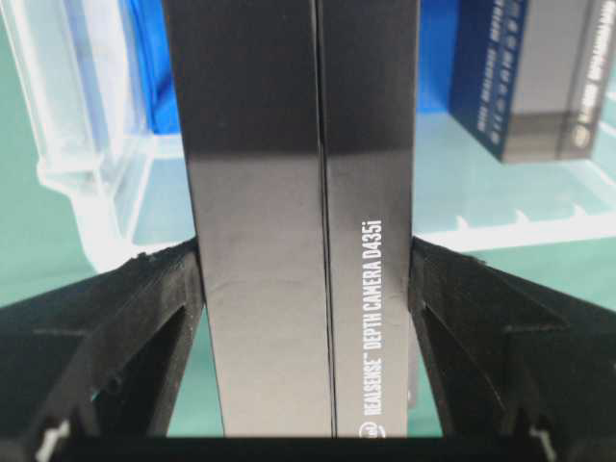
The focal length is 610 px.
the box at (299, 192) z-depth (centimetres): 14.5
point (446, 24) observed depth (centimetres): 38.6
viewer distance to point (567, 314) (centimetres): 10.1
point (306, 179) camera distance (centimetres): 14.4
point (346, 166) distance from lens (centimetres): 14.3
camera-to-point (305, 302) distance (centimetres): 15.7
